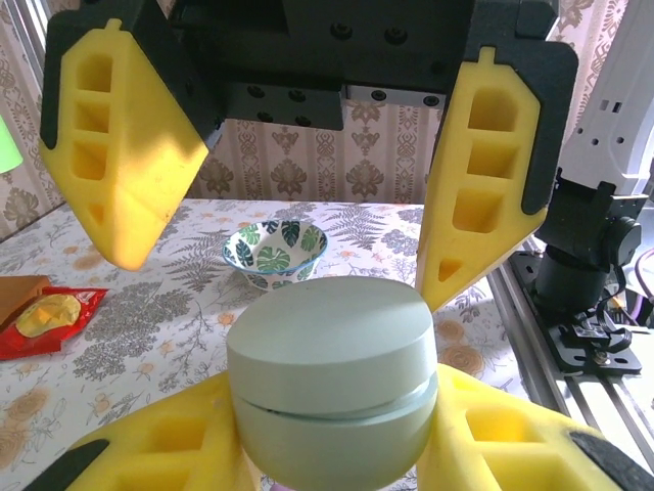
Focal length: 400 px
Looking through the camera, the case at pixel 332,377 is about 5.8 cm away.
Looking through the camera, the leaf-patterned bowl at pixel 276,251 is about 51.8 cm away.
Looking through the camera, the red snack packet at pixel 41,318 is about 41.9 cm away.
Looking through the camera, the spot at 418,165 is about 69.9 cm away.
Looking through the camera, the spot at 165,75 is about 12.3 cm away.
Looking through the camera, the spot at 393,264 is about 52.2 cm away.
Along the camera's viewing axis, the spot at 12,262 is 55.3 cm out.
